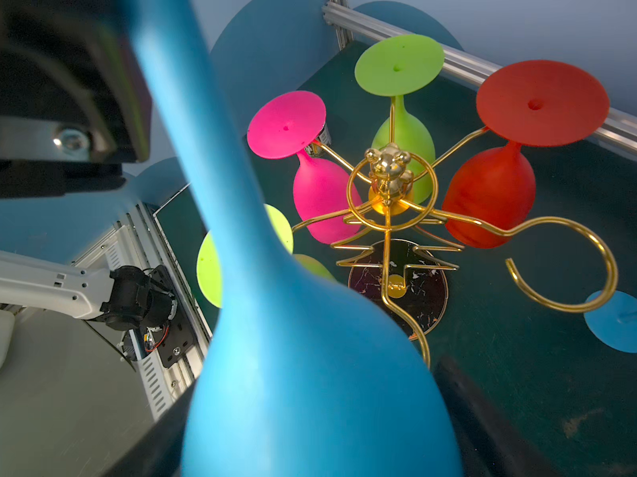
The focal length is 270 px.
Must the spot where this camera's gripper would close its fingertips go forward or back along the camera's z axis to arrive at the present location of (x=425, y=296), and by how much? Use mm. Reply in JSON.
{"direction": "forward", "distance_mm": 326}

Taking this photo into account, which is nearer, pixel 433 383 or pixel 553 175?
pixel 433 383

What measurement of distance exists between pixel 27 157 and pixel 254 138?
18.5cm

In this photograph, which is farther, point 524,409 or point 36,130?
point 524,409

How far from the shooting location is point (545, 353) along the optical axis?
1.219 ft

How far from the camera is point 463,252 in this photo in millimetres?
445

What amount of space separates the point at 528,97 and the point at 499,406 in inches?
14.36

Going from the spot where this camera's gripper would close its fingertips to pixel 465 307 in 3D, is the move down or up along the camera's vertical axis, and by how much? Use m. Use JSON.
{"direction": "down", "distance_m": 0.054}

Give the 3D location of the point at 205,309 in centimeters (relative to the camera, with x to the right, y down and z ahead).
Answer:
(-22.4, 13.0, 54.8)

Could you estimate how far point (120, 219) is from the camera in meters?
0.719

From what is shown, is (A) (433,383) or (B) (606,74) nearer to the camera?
(A) (433,383)

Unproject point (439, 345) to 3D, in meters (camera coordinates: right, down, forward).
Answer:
(0.181, 0.148, 0.411)

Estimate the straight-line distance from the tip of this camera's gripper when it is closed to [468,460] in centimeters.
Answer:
4.7

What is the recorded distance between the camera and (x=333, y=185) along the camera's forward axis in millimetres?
301

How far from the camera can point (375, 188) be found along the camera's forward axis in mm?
201

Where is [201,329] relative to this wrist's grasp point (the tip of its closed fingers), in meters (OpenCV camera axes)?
(-0.225, 0.118, 0.437)

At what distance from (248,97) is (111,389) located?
67.8 cm

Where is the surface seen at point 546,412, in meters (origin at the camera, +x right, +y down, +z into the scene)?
(0.289, 0.206, 0.352)

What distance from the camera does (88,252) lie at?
0.706 metres

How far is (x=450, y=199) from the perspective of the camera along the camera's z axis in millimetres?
295

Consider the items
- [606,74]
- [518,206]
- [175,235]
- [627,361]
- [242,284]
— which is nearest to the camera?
[242,284]

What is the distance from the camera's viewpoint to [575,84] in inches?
6.88

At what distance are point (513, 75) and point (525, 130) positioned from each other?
4.9 cm

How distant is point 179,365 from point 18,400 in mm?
372

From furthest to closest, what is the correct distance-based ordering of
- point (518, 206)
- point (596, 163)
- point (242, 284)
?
point (596, 163) → point (518, 206) → point (242, 284)

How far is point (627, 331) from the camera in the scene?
352 millimetres

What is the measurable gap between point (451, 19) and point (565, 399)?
61.3cm
